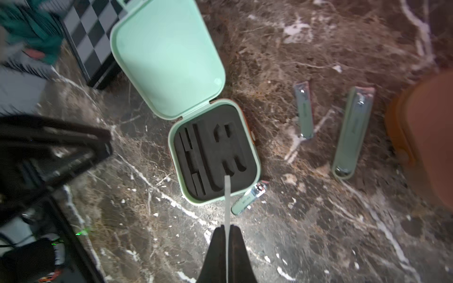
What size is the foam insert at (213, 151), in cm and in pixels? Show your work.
Actual size ≈ 8.6 cm
Opposite edges: (201, 114), (223, 182)
Apparent size = √((223 - 201)² + (182 - 114)²) = 71 px
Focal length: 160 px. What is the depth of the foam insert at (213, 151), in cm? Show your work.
Distance = focal length · actual size / apparent size = 160 · 8.6 / 71 = 19.4 cm
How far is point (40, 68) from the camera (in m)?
0.373
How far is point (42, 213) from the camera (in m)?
0.321
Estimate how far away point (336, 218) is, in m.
0.168
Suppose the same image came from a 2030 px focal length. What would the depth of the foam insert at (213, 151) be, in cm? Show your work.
Distance = focal length · actual size / apparent size = 2030 · 8.6 / 71 = 245.9 cm
